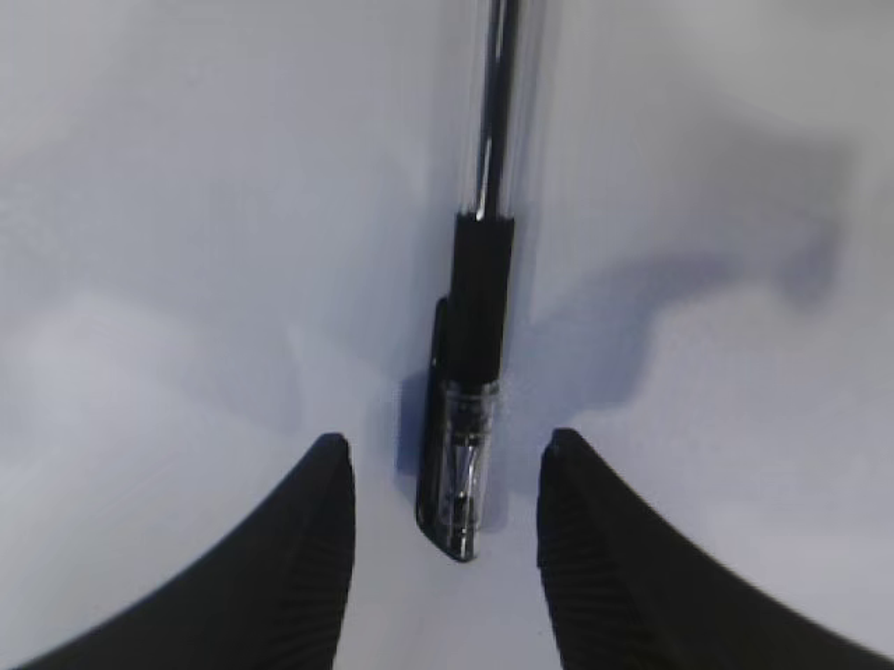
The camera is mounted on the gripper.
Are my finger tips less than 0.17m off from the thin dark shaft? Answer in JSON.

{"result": true}

